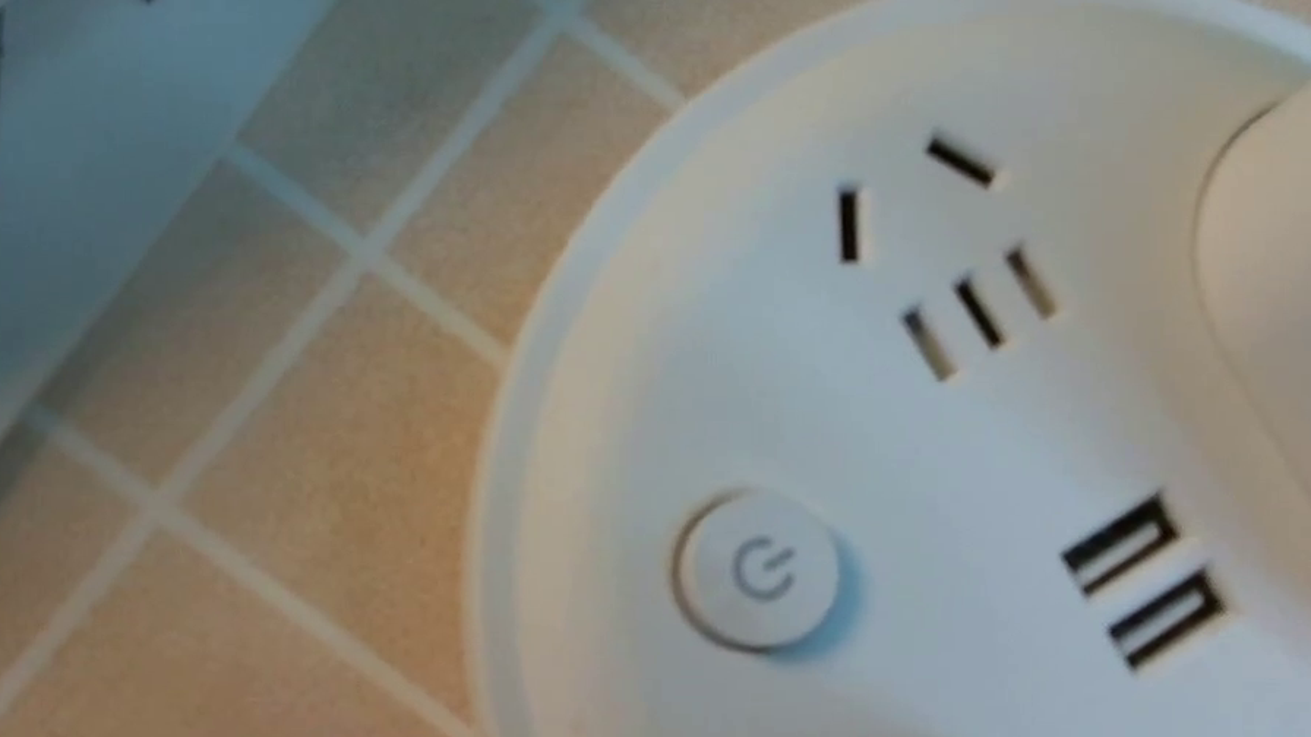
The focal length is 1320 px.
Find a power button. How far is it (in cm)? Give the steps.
Pixel: (757, 557)
Edge pixels: (676, 571), (840, 571)
Span in the image = 840 - 676 = 164 px
Actual span ~ 1.5 cm
Distance from the camera = focal length * actual span / span in the image = 1320 * 1.5 / 164 = 12.1 cm
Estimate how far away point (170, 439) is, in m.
0.145
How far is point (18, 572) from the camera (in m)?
0.142
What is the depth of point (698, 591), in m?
0.119
